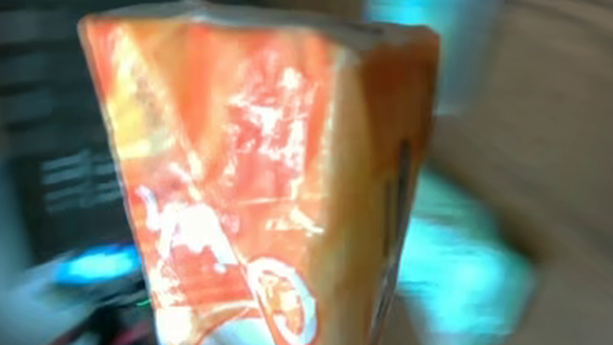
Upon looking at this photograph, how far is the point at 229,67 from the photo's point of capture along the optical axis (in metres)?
0.07

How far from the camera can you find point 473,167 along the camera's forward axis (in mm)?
269

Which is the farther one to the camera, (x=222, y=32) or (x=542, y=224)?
(x=542, y=224)

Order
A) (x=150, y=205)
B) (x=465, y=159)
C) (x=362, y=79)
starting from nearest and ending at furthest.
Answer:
(x=362, y=79) → (x=150, y=205) → (x=465, y=159)

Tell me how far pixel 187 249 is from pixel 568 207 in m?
0.17

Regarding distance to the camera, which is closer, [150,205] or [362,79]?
[362,79]

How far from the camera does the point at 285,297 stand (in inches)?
2.86

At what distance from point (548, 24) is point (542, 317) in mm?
125

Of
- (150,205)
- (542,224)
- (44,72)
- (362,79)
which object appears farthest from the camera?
(44,72)

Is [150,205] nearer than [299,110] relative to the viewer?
No

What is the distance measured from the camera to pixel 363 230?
69mm

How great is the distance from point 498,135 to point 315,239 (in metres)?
0.20

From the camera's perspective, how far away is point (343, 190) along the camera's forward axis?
0.07 metres

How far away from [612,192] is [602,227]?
0.01m

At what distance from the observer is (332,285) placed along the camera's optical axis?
0.229ft

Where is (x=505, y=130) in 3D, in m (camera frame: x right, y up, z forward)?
(0.092, 0.019, 0.244)

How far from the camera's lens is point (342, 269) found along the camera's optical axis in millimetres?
69

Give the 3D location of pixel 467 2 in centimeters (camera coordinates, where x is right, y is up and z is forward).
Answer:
(7.0, 7.4, 23.4)

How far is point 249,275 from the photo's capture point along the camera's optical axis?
0.08 m

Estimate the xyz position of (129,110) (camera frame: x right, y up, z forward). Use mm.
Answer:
(-27, 9, 85)

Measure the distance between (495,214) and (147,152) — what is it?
0.21 m

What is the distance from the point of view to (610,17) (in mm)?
186

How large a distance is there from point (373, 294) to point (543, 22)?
0.608ft
